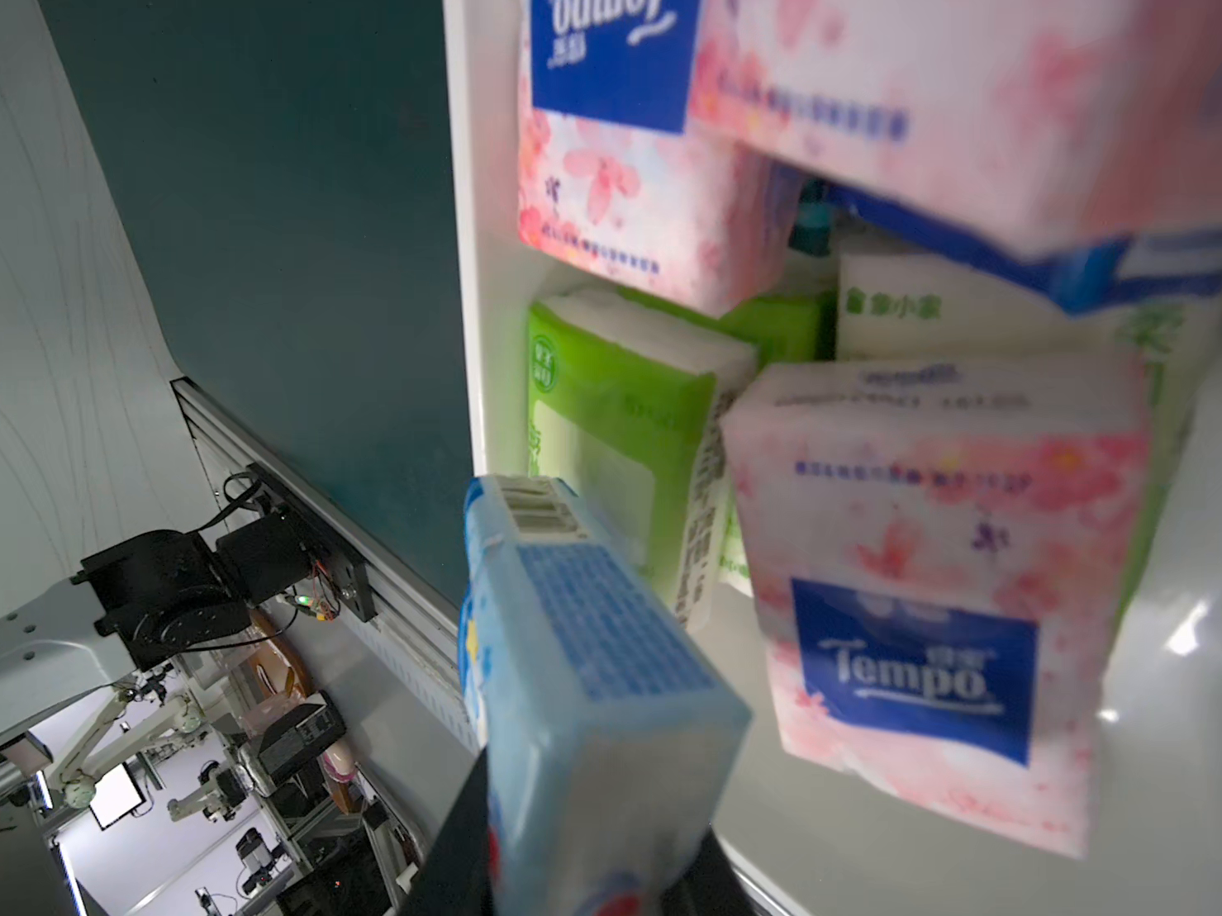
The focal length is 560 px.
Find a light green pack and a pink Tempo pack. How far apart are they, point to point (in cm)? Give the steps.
Light green pack: pixel (637, 379), depth ≈ 11.2 cm
Pink Tempo pack: pixel (939, 489), depth ≈ 7.9 cm
Difference in the image plane ≈ 4.3 cm
Depth difference = 11.2 − 7.9 = 3.3 cm
Straight-line distance = √(difference in the image plane² + depth difference²) = √(4.3² + 3.3²) = 5.4 cm
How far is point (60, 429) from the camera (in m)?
0.586
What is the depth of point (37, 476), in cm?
58.7
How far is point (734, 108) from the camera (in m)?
0.067
